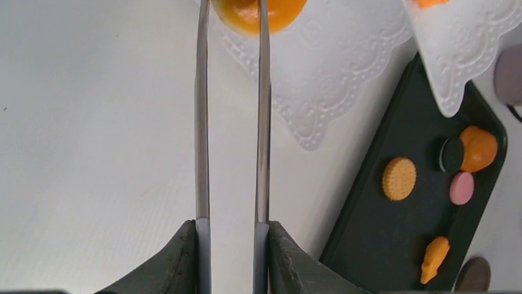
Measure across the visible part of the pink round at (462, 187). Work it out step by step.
Actual span ≈ 4.4 cm
Opposite edges: (462, 172), (462, 204)
Apparent span = 204 − 172 = 32 px
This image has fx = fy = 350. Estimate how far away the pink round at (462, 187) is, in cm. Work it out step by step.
Distance from the camera = focal length × actual span ÷ apparent span = 350 × 4.4 ÷ 32 = 48.1 cm
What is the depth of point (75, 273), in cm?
24.6
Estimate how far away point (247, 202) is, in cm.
30.9
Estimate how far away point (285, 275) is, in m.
0.091
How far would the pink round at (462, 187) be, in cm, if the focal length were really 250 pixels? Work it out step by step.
Distance from the camera = focal length × actual span ÷ apparent span = 250 × 4.4 ÷ 32 = 34.4 cm
